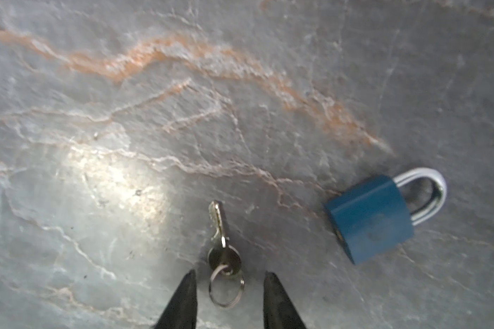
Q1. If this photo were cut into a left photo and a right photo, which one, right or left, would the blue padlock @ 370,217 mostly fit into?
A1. right

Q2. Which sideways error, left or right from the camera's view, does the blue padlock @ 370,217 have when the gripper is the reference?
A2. right

